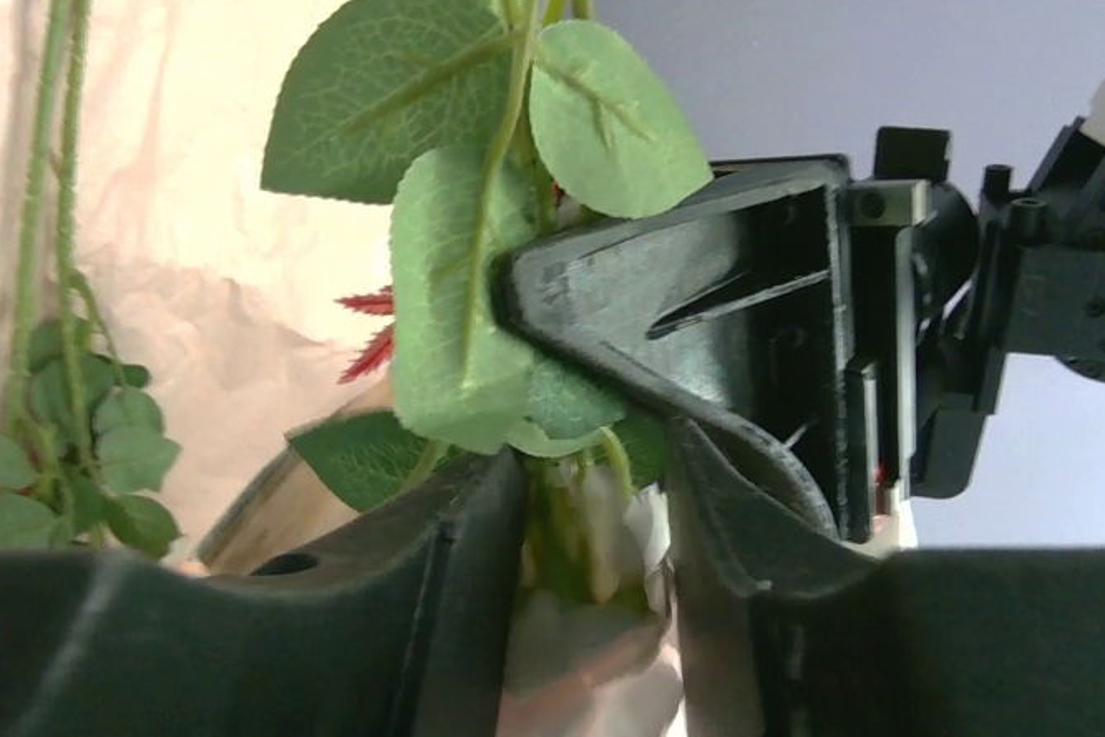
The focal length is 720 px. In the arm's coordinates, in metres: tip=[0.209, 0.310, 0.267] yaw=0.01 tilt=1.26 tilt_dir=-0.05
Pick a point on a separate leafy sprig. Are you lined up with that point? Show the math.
Separate leafy sprig: at (83, 453)
Going straight down, the gripper lands at: (594, 437)
Error right in the image: about -0.002 m
Error up in the image: about -0.136 m
Image right, in the arm's axes = (cos(yaw), sin(yaw)) = (cos(0.01), sin(0.01)) = (1.000, 0.010)
Image up, in the arm's axes = (-sin(yaw), cos(yaw)) = (-0.010, 1.000)
Move = error right * image right + error up * image up = -0.002 * (1.000, 0.010) + (-0.136) * (-0.010, 1.000) = (-0.001, -0.136) m
Goal = tip + move = (0.209, 0.310) + (-0.001, -0.136) = (0.208, 0.174) m
Length of the move = sqrt((-0.001)^2 + (-0.136)^2) = 0.136 m
Lined up (within 0.02 m)? 0.136 >= 0.02, so no
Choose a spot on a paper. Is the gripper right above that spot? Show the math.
Paper: at (219, 263)
Going straight down, the gripper lands at: (594, 437)
Error right in the image: about 0.113 m, ignoring height (the point only appears left of the landing spot because of the viewpoint)
Error up in the image: about -0.141 m, ignoring height (the point only appears above the landing spot because of the viewpoint)
Image right, in the arm's axes = (cos(yaw), sin(yaw)) = (cos(0.01), sin(0.01)) = (1.000, 0.010)
Image up, in the arm's axes = (-sin(yaw), cos(yaw)) = (-0.010, 1.000)
Move = error right * image right + error up * image up = 0.113 * (1.000, 0.010) + (-0.141) * (-0.010, 1.000) = (0.114, -0.140) m
Goal = tip + move = (0.209, 0.310) + (0.114, -0.140) = (0.323, 0.170) m
Length of the move = sqrt(0.114^2 + (-0.140)^2) = 0.181 m
Lined up (within 0.02 m)? 0.181 >= 0.02, so no
